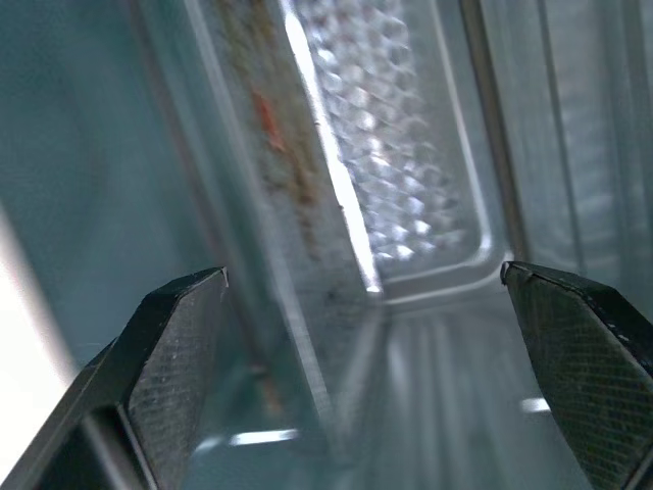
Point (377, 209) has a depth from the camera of 32.5 centimeters.
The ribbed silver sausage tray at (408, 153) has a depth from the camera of 30.8 centimeters.
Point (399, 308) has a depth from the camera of 34.1 centimeters.
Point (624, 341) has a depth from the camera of 6.2 centimeters.
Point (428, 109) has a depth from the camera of 29.5 centimeters.
